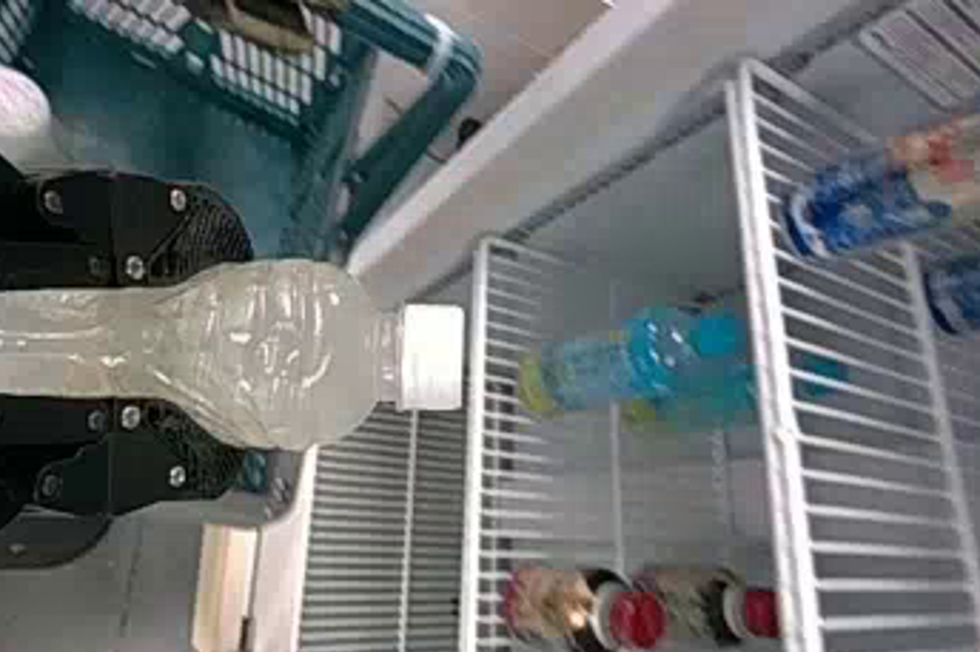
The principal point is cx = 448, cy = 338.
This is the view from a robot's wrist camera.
Using the camera axes x right, y forward, z up, what are the x, y, z coordinates of the bottle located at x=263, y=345 in inches? -> (-1.7, 5.8, -0.1)
